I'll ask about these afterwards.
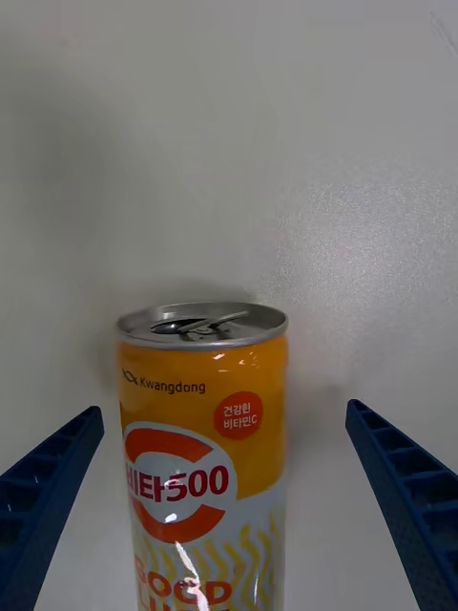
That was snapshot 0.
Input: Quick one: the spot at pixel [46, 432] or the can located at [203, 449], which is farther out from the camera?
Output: the spot at pixel [46, 432]
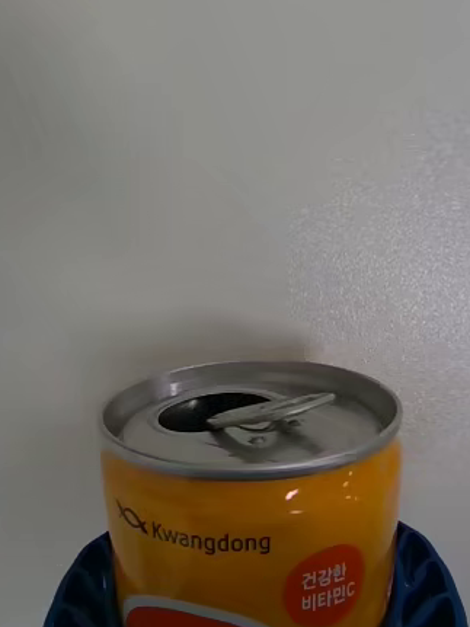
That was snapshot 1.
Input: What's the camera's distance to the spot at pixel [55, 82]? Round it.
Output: around 13 cm
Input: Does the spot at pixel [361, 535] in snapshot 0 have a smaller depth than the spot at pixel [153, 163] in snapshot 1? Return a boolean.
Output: false
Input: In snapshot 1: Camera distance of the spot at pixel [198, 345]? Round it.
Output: around 13 cm
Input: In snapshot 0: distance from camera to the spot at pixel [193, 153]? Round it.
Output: around 13 cm
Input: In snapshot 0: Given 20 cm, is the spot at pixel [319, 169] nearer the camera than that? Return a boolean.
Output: true
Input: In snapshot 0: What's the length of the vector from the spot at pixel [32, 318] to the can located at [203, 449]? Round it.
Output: around 9 cm
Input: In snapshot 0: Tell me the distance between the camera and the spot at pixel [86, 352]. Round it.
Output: around 15 cm
